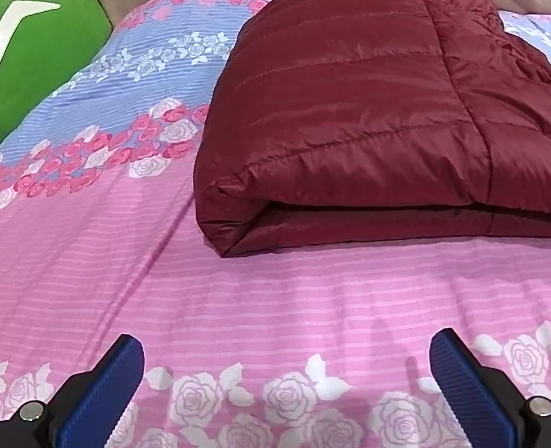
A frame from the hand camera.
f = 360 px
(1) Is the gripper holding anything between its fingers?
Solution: No, it's empty
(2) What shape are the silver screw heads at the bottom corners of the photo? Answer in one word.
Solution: Round
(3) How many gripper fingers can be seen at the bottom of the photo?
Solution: Two fingers
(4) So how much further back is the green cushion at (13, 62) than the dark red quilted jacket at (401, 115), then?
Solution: About 9.3 in.
